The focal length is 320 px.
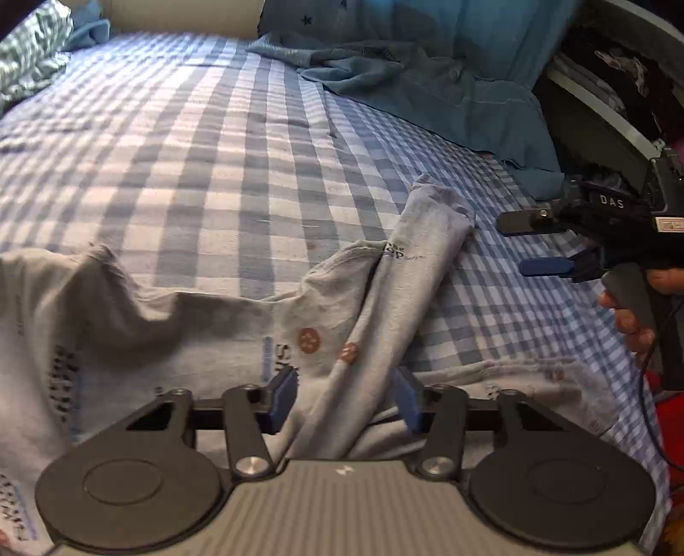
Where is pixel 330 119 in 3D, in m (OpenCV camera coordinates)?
(-0.026, -0.294, 0.470)

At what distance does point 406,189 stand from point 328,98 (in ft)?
0.962

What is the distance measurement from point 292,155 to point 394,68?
555mm

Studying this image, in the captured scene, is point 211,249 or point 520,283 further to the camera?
point 520,283

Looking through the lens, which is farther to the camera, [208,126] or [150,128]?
[208,126]

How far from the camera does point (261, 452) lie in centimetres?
6.4

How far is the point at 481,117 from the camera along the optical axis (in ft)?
2.445

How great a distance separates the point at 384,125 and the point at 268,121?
24.9 centimetres

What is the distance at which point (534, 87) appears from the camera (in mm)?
749

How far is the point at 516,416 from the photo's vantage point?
75 millimetres

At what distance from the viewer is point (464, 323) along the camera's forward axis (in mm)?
297

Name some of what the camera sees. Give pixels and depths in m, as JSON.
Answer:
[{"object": "grey pants", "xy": [385, 295], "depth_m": 0.250}, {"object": "blue checked bedsheet", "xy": [204, 140], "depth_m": 0.312}]

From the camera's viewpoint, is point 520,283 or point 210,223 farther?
point 520,283

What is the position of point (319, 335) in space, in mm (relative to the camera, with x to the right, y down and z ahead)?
(-17, 26, 208)

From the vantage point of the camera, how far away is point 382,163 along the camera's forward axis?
430mm

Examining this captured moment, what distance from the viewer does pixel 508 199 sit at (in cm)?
56.1

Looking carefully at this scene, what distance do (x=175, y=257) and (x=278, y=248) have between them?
0.088m

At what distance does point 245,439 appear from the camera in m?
0.069
